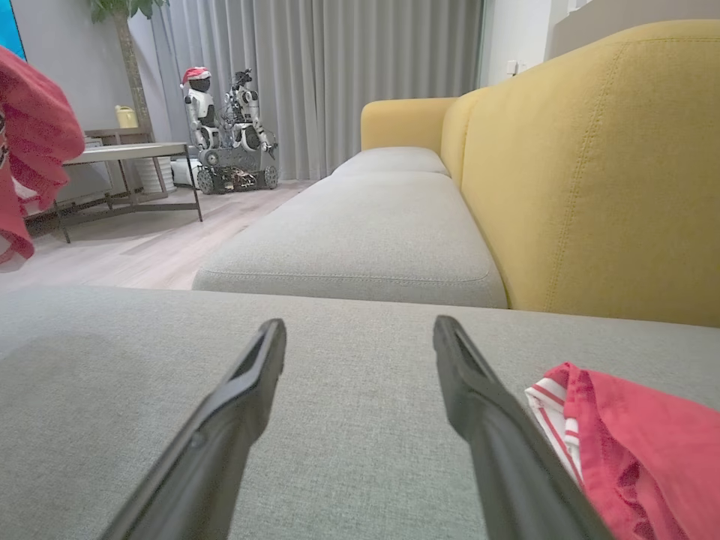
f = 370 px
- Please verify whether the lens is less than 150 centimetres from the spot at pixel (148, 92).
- no
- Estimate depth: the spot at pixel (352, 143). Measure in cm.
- That's 373 centimetres.
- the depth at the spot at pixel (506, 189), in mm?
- Maybe 717 millimetres.
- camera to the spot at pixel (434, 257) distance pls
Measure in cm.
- Looks like 63 centimetres.
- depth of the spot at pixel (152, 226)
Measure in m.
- Roughly 2.28 metres from the viewpoint.
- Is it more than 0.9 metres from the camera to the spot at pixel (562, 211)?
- no
